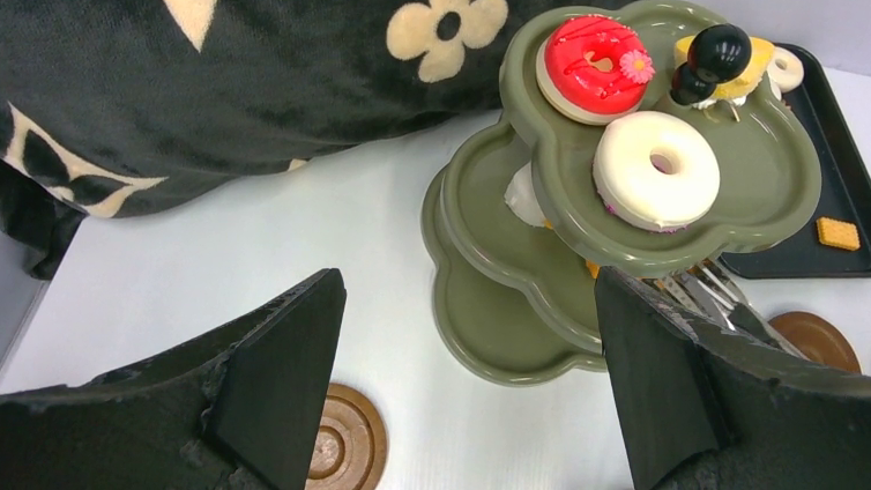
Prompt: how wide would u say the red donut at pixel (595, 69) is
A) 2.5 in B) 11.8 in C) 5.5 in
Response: A)

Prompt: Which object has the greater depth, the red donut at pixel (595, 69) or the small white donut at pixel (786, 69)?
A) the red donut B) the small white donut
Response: B)

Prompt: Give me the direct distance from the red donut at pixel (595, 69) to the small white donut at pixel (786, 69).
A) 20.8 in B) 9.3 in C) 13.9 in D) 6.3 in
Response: A)

